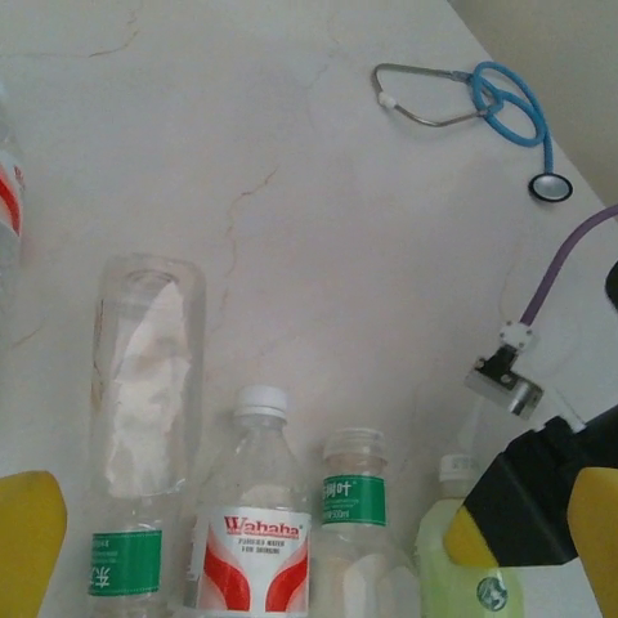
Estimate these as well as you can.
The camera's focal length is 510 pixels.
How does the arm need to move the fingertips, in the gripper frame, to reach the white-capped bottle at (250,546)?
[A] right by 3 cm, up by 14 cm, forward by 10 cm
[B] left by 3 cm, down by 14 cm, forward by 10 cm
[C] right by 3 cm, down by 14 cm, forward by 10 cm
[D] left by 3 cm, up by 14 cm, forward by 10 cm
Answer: [B] left by 3 cm, down by 14 cm, forward by 10 cm
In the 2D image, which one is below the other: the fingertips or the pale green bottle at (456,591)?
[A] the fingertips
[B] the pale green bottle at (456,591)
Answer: [B] the pale green bottle at (456,591)
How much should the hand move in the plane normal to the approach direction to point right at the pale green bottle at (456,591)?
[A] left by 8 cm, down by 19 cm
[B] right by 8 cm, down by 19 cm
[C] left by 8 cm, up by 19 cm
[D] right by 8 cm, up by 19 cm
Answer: [B] right by 8 cm, down by 19 cm
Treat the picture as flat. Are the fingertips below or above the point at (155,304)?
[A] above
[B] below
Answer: [B] below
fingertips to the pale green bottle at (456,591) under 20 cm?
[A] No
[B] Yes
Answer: [A] No
